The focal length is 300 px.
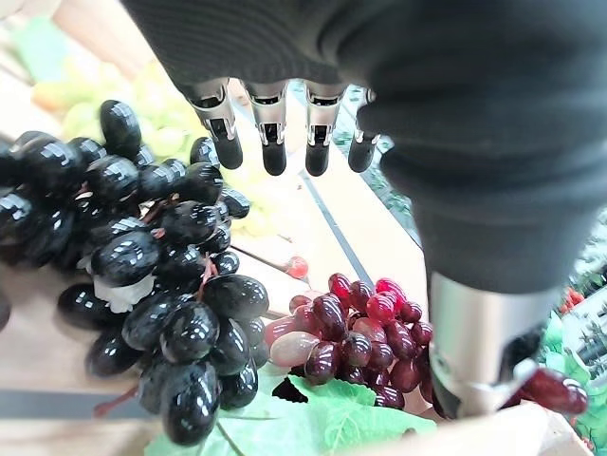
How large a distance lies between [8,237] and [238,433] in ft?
0.368

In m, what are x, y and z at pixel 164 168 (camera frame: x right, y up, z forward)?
(-0.073, 0.039, 0.150)

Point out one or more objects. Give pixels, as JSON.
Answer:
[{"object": "black grapes", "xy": [142, 256]}]

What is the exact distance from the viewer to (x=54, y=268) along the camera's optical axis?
141 mm

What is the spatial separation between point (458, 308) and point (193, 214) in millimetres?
110

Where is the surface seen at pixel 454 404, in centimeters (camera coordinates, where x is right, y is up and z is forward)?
(4.2, -4.7, 8.8)

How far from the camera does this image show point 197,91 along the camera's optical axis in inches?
4.11

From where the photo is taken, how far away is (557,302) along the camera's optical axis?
0.228 feet

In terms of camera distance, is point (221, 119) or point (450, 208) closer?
point (450, 208)

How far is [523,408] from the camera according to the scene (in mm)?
110

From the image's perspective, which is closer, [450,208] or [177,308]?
[450,208]

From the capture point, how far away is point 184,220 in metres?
0.130

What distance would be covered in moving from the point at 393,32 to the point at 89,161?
0.440 ft

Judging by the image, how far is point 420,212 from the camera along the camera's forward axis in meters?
0.065

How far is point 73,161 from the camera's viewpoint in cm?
12.0

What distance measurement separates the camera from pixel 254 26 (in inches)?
2.53

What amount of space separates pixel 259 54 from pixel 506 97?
0.185 feet
